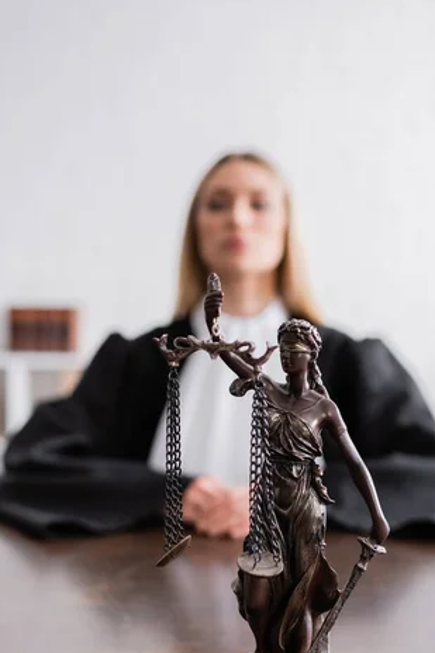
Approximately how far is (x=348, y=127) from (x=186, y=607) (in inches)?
116

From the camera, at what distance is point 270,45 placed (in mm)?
3648

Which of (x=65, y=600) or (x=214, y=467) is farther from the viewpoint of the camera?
(x=214, y=467)

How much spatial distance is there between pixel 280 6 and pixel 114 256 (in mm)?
1238

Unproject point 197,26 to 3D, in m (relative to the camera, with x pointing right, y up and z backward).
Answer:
(-0.08, 1.25, -3.69)

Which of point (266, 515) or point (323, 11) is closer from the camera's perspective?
point (266, 515)

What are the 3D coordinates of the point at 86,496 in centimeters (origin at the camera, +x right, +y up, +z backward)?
(-22, -28, -143)

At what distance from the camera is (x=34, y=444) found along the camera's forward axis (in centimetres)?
157

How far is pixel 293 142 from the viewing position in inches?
143

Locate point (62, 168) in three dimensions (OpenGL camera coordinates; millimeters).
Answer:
(-652, 666, -3720)

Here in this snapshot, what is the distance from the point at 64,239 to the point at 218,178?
6.95ft

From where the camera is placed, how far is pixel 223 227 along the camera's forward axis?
1662 mm

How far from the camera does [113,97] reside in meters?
3.71

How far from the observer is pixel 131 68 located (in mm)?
3702

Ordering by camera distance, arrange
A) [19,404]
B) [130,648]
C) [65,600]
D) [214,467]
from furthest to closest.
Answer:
[19,404], [214,467], [65,600], [130,648]

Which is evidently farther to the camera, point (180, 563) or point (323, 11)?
point (323, 11)

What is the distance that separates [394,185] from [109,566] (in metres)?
2.72

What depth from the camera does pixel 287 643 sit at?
596mm

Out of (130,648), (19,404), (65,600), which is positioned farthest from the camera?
(19,404)

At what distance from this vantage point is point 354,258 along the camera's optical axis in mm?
3576

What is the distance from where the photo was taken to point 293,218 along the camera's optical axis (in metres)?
1.74

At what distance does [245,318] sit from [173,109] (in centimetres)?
217

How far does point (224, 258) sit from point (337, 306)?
1.98 m
